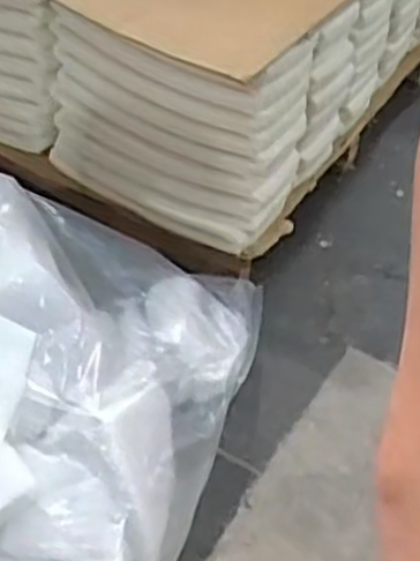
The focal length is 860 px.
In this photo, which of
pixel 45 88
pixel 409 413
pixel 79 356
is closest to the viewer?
pixel 409 413

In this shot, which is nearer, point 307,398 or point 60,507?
point 60,507

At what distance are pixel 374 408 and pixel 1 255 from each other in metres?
0.703

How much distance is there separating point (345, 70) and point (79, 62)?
0.542 meters

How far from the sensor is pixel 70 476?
1.185m

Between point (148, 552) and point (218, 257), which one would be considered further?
point (218, 257)

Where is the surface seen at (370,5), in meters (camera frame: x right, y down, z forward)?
(0.318, -0.544, 1.687)

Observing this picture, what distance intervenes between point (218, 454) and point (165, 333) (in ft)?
0.706

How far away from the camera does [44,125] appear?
1703 millimetres

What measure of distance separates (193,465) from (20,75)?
0.830 meters

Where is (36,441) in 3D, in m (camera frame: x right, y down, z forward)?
(-0.241, 0.222, 1.211)

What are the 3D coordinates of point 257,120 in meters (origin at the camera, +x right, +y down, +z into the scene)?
(0.081, -0.269, 1.443)

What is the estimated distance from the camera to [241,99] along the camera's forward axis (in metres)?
1.418

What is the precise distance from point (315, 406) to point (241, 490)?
0.236 m

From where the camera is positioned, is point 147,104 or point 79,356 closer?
point 79,356

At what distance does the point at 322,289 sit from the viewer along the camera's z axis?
1753 mm

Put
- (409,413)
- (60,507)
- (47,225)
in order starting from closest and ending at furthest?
(409,413), (60,507), (47,225)

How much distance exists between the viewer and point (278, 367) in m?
1.591

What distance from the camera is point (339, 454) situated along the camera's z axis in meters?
1.485

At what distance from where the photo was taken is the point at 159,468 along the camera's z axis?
126.4 centimetres

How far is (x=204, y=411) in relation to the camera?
1.391m

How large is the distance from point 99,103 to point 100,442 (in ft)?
2.290

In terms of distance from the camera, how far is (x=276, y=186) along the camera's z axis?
1641 millimetres
